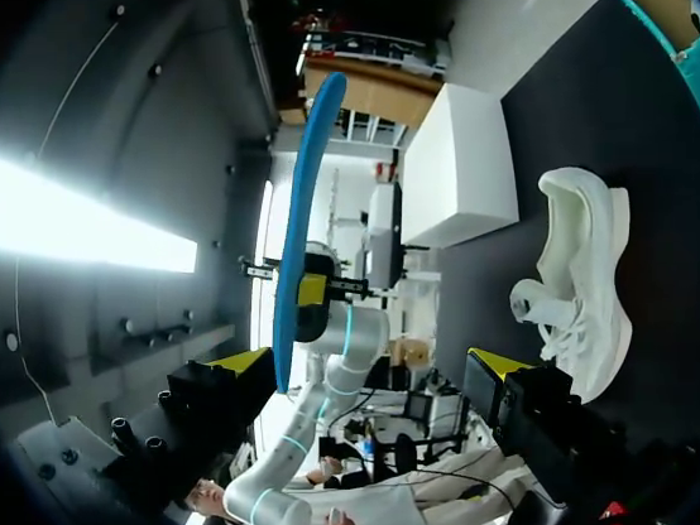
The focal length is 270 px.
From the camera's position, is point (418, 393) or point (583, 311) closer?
point (583, 311)

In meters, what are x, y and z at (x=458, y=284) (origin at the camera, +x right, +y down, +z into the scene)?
(0.294, 0.061, 0.690)

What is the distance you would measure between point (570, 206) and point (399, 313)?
375.5cm

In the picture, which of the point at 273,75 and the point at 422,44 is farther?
the point at 273,75

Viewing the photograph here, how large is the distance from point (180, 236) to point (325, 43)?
271.5cm

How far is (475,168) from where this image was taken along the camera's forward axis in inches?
16.93

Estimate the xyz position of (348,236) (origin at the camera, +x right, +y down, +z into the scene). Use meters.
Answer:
(-0.033, -0.412, 4.252)

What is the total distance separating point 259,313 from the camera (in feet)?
15.432

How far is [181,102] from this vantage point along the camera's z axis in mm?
2509

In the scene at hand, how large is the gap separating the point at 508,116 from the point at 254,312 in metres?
4.871

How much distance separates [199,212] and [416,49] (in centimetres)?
392.3

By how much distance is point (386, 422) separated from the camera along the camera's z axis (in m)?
2.239

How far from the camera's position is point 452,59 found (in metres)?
2.336

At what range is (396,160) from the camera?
4.771m

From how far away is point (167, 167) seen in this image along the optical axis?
2.672 meters

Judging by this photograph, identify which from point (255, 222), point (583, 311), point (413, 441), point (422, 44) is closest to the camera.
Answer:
point (583, 311)

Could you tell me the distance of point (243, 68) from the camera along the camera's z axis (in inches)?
115.36
